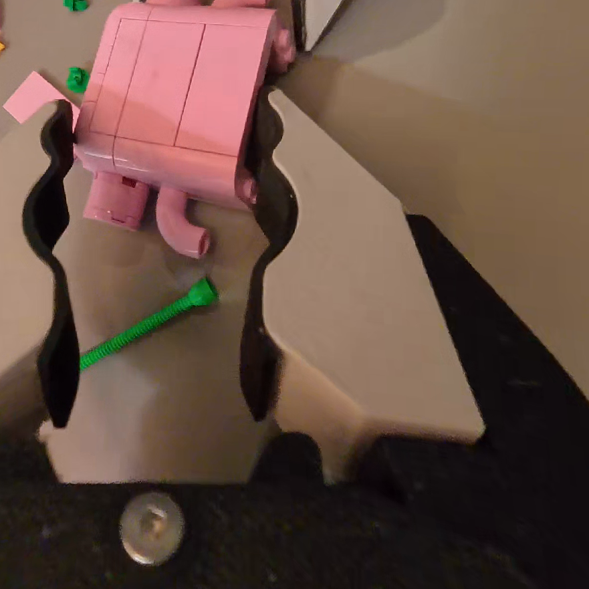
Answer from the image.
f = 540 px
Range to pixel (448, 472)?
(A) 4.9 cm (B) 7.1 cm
B
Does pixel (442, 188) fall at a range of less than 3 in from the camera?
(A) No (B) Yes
A
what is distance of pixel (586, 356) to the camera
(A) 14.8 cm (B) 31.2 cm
A
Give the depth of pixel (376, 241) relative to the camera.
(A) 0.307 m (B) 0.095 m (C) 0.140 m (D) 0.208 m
B
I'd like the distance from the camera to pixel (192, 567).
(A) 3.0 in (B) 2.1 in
B
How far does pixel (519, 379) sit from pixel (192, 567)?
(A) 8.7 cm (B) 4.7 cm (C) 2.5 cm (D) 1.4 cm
B
